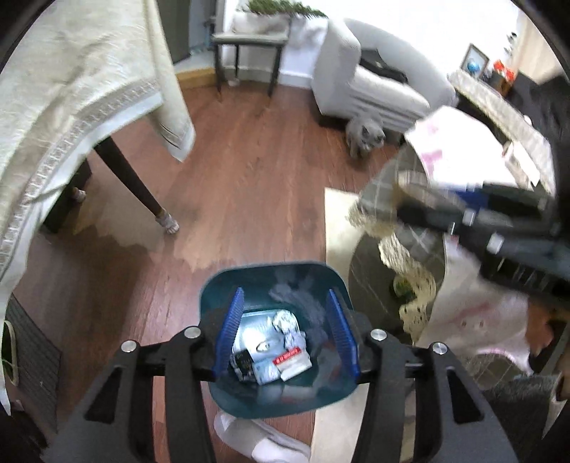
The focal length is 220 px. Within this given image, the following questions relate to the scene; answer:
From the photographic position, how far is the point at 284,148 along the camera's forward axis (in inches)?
36.51

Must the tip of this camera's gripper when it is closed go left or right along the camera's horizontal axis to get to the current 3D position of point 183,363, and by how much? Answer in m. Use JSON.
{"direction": "left", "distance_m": 0.036}

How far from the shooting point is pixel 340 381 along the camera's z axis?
0.301 m

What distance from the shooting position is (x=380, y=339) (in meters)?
0.074

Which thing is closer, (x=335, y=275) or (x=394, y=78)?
(x=335, y=275)

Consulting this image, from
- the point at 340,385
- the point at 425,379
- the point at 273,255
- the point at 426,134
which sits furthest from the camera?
the point at 273,255

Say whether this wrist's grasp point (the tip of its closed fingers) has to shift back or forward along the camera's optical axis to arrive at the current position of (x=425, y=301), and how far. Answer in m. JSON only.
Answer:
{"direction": "forward", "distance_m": 0.081}

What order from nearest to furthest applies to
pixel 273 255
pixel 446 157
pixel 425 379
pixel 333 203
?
pixel 425 379, pixel 446 157, pixel 273 255, pixel 333 203

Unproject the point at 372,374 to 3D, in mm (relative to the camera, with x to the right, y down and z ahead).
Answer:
(33, 50, 64)

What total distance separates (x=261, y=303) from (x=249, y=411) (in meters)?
0.308

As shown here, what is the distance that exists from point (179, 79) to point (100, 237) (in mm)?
1262

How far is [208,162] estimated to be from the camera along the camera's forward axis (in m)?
0.818

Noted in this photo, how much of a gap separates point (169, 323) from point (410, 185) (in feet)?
1.990

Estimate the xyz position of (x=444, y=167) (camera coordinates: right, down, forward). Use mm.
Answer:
(180, -77, 187)

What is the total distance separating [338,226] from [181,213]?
0.539m

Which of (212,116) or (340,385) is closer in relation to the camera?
(340,385)

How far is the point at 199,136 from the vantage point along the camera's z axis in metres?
0.903

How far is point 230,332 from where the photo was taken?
0.095 m

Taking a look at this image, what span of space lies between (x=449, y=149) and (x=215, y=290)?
382 mm

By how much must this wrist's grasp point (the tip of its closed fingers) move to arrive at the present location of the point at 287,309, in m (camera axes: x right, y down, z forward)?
(0.010, 0.158, 0.425)

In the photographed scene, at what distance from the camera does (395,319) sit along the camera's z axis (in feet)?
1.495

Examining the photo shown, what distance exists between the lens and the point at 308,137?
1.001 m

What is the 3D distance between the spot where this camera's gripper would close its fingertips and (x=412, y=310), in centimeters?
18.5

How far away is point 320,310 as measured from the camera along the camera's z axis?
17.69 inches

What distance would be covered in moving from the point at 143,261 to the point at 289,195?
1.799 ft

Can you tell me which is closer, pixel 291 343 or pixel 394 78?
pixel 291 343

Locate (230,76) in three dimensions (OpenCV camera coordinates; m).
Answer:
(-0.399, -1.208, 1.289)
